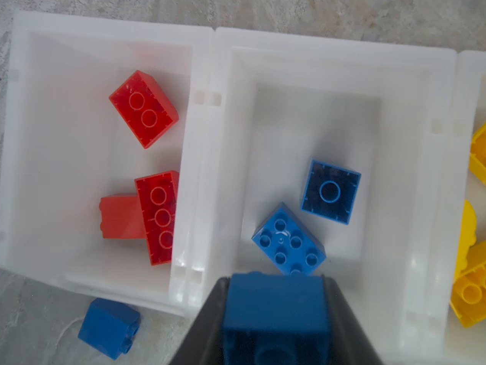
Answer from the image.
What's the z-distance of the red lego at x=140, y=101 from the camera (inches)? Roughly is fine. Number only. 8
Confirm or deny: the red lego at x=140, y=101 is wider than 0.8 inches. (yes/no) yes
